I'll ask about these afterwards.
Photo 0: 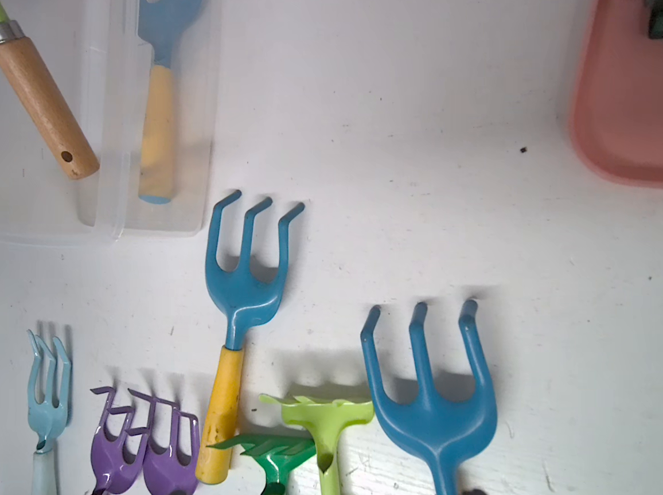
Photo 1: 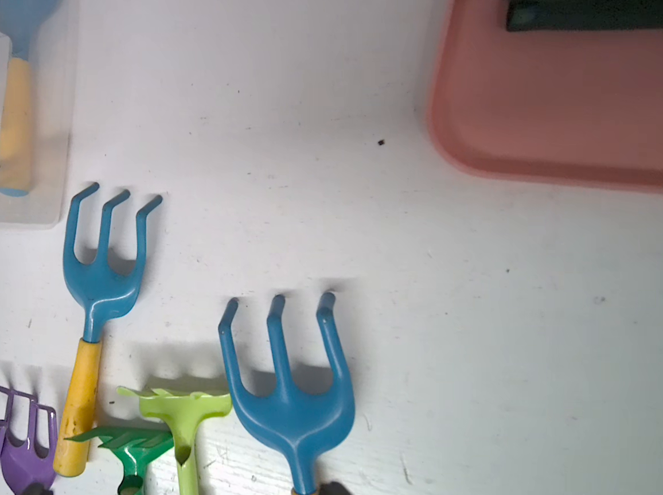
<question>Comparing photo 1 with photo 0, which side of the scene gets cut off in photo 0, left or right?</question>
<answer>Right.</answer>
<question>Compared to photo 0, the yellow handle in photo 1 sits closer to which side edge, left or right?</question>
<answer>Left.</answer>
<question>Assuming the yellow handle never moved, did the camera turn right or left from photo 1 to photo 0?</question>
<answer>Left.</answer>
